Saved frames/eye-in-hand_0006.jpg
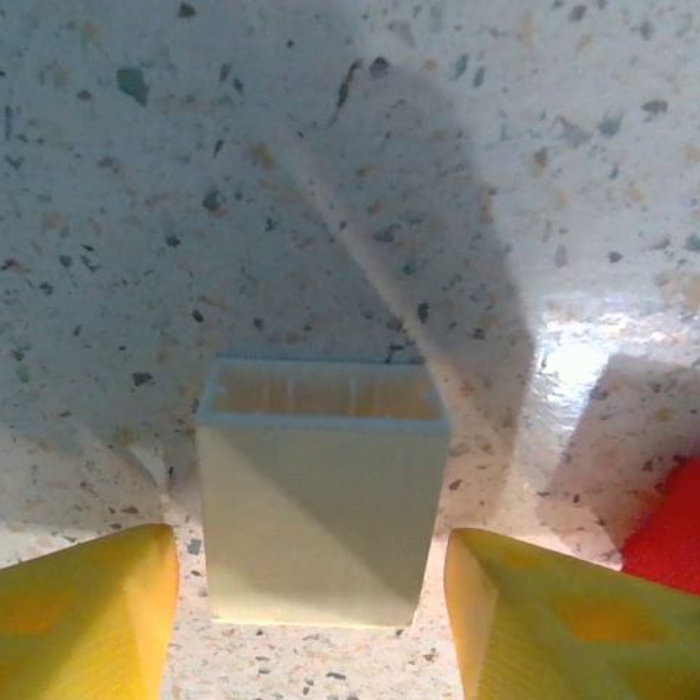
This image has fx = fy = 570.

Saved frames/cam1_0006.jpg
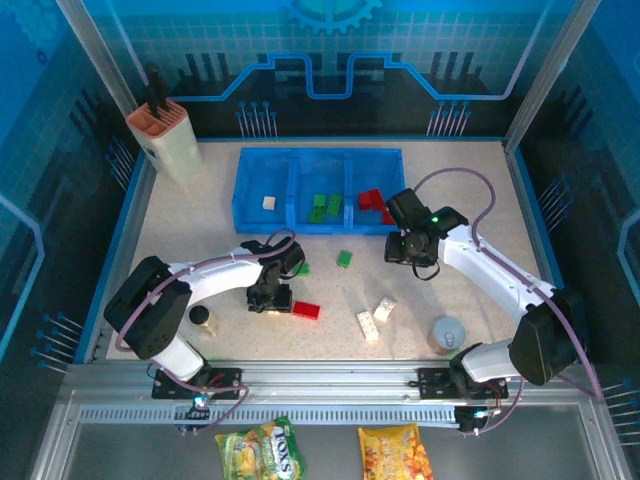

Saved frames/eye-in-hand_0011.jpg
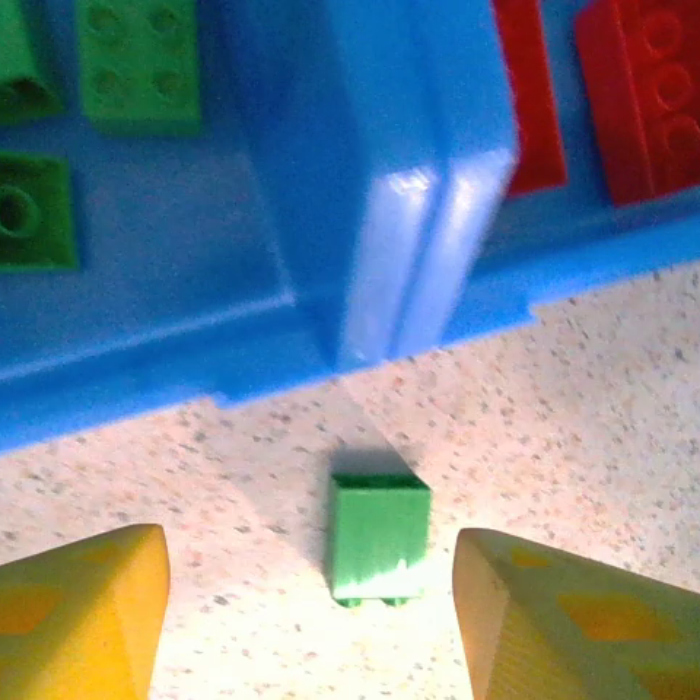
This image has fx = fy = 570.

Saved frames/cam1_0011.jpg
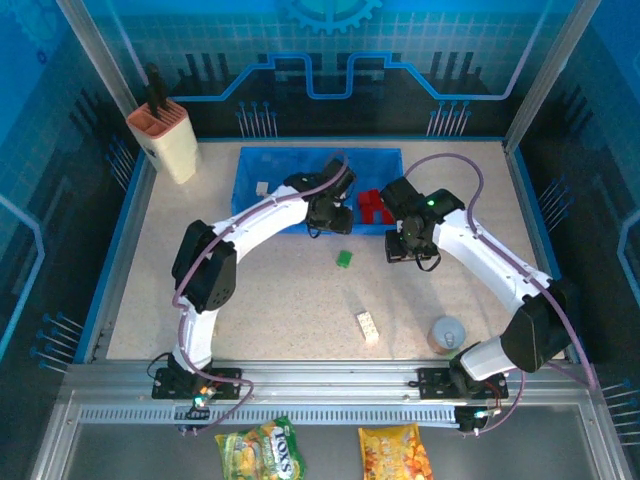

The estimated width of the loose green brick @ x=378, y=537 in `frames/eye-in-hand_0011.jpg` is 3.3 centimeters.
